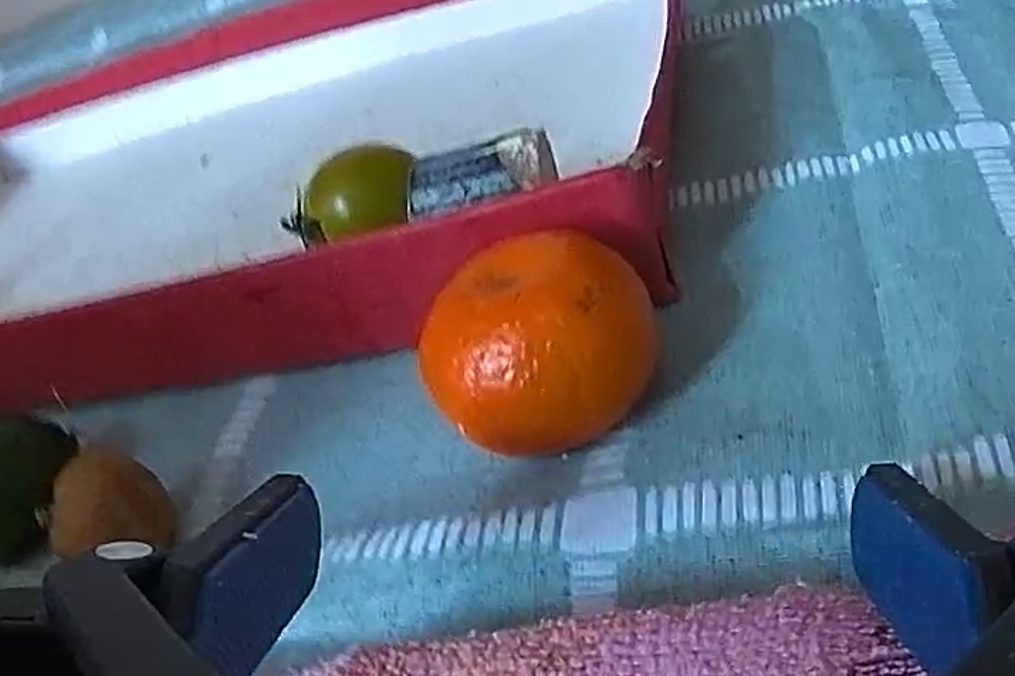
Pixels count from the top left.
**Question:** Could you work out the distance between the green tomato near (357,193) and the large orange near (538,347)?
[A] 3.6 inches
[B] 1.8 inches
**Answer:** [A] 3.6 inches

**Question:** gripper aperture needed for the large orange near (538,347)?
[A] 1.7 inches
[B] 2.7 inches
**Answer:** [A] 1.7 inches

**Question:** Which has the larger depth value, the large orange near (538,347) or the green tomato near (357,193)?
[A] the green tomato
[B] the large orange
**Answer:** [A] the green tomato

